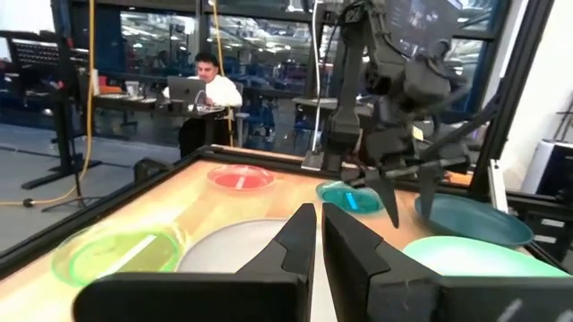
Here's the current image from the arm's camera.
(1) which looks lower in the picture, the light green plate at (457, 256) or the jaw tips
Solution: the light green plate at (457, 256)
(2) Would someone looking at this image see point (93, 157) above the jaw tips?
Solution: yes
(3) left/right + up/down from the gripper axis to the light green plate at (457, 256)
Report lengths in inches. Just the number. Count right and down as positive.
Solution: 8.9, 8.1
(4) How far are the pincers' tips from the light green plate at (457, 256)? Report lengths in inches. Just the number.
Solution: 15.4
